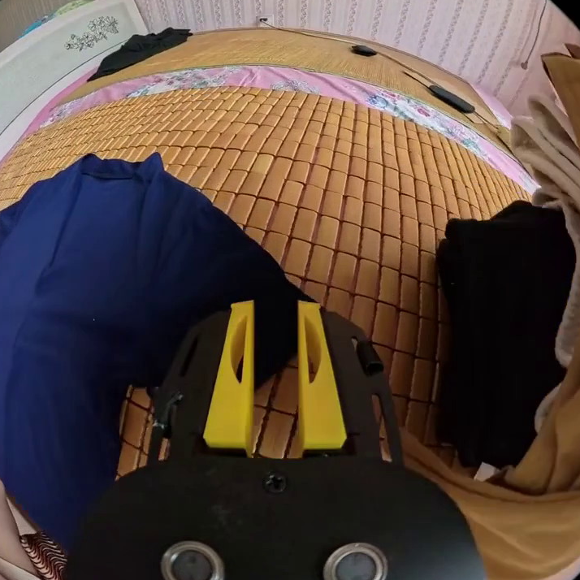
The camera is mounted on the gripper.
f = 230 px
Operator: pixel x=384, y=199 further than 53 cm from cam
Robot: nope
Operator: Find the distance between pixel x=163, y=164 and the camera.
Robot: 24.7 cm
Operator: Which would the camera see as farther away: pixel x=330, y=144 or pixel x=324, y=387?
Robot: pixel x=330, y=144
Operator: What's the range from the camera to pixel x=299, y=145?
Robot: 26.3 cm
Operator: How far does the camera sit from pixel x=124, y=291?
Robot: 18.1 cm
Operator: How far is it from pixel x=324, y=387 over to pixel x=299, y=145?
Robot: 29.1 cm
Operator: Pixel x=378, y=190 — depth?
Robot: 24.0 cm
